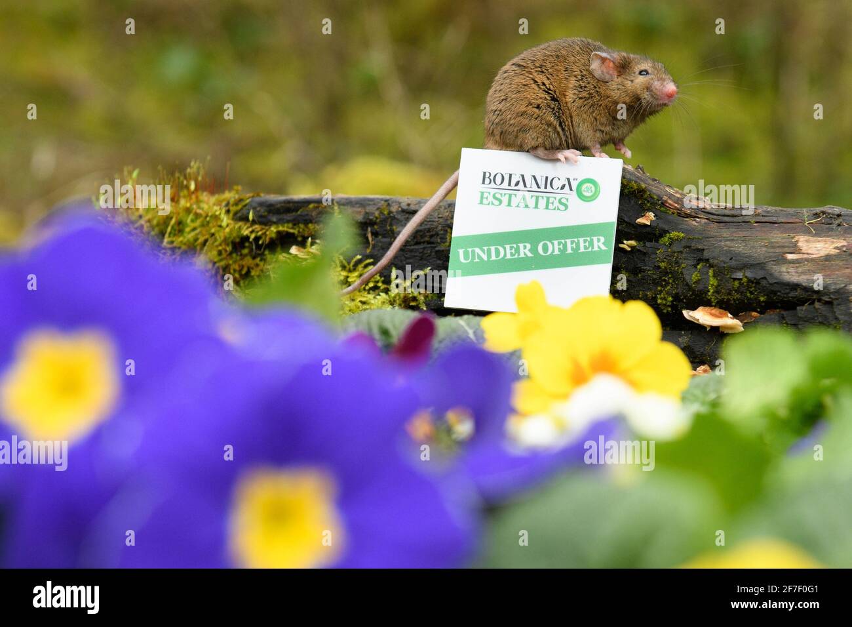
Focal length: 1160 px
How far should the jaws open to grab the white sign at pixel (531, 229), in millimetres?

62 mm

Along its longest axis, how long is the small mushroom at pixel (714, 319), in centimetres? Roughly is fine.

2 cm

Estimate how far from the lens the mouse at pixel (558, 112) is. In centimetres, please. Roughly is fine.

47 cm

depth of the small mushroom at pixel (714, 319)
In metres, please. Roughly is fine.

0.43 m

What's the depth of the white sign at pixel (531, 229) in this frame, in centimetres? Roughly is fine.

42 cm

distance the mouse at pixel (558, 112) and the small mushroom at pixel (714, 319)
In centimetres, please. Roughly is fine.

11 cm

